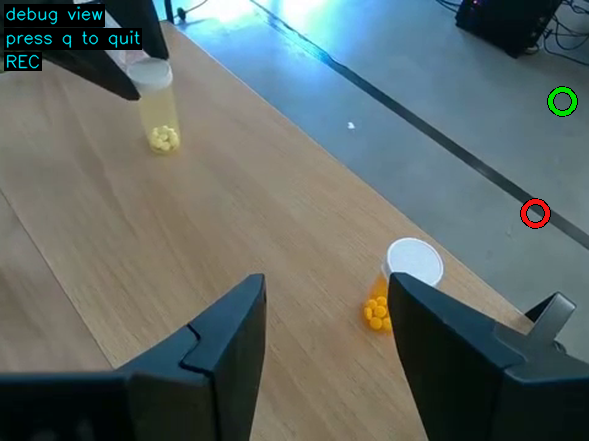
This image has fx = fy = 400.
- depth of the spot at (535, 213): 1558 mm.
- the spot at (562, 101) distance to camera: 2020 mm.
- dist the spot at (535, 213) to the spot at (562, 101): 860 mm.
